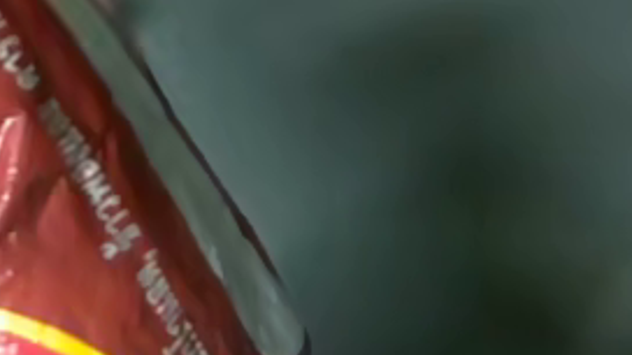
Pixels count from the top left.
In camera coordinates, point [503, 142] has a depth of 231 millimetres.
The direct distance between point [324, 59] and point [526, 73] works out to 61 millimetres.
Point [526, 73] appears at a camera distance of 229 millimetres.
